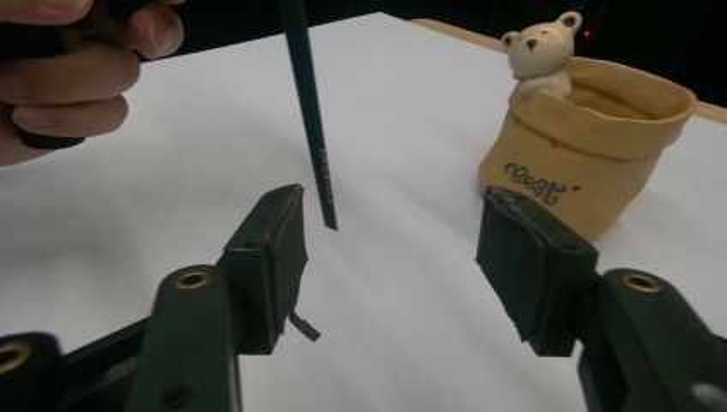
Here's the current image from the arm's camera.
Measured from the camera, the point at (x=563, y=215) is 19.1cm away.
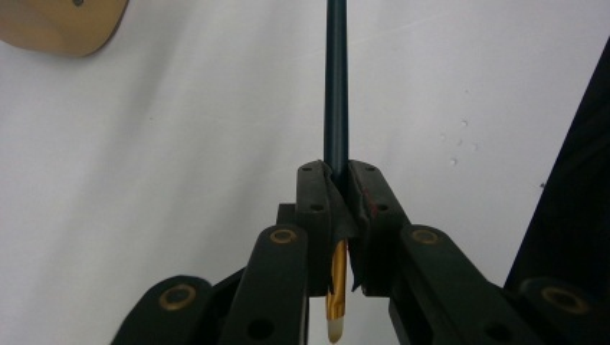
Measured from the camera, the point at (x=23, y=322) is 16.9cm away.
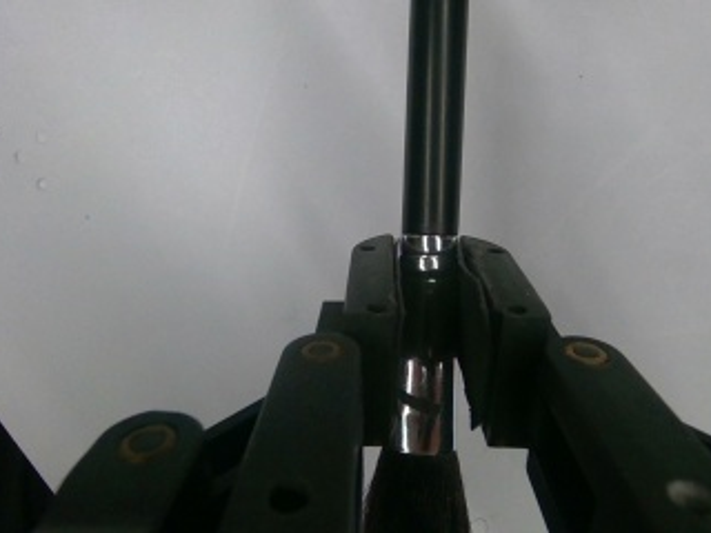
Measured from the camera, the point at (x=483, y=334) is 7.5cm away.
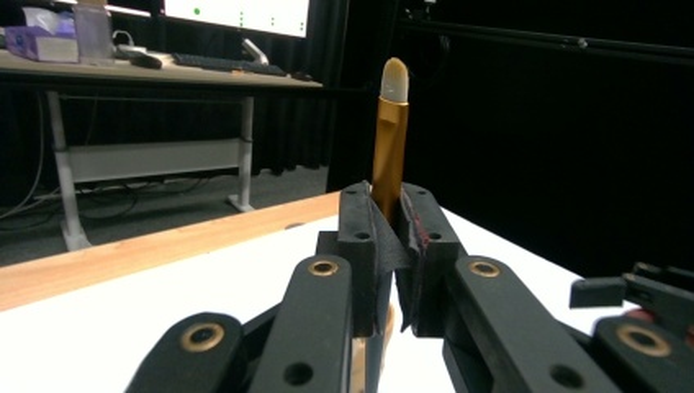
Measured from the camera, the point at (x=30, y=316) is 28.8cm away.
